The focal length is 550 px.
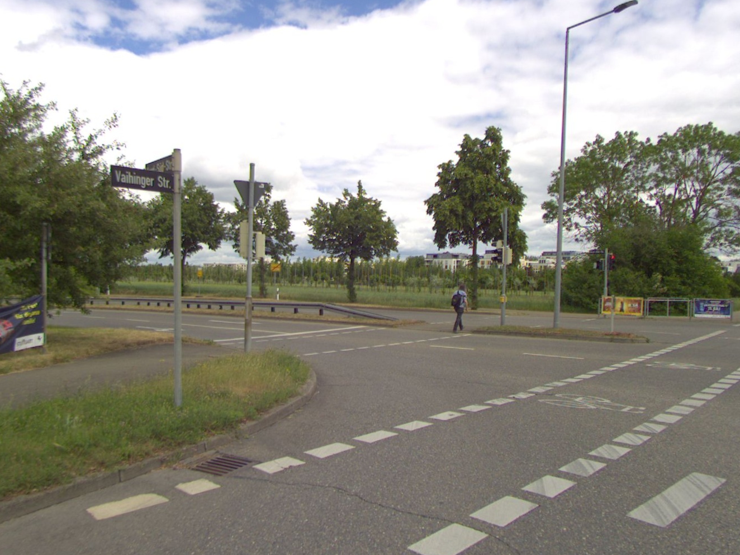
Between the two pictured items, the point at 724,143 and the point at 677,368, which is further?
the point at 724,143

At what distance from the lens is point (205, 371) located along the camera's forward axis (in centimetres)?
754

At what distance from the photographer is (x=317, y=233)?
42672mm

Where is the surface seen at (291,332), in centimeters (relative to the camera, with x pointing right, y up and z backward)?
(-309, -204, -2129)

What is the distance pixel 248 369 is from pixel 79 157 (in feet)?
24.4

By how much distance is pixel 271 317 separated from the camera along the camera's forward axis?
29.7 m

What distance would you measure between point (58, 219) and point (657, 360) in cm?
1357

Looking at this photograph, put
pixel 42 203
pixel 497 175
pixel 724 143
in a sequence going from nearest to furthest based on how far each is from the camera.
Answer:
pixel 42 203
pixel 497 175
pixel 724 143

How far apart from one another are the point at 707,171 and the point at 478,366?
34.9 metres

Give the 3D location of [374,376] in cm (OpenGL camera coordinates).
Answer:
(7, -176, -1018)

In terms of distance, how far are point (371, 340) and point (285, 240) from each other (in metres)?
31.3

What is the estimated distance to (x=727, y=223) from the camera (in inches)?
1788

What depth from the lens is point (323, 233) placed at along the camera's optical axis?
42.6 m

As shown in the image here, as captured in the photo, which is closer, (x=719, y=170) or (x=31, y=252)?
(x=31, y=252)

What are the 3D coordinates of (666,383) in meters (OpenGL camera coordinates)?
(4.79, -1.68, -9.60)

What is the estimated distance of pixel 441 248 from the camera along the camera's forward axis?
37.8m

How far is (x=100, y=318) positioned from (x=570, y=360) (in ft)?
98.1

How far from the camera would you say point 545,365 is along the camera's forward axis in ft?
39.0

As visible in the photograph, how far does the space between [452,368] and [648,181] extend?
142ft

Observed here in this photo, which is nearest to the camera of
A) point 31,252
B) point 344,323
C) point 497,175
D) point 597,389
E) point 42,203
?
point 597,389

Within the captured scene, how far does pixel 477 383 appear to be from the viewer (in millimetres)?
9393

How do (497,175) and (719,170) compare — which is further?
(719,170)

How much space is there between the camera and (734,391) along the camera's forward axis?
9037 mm
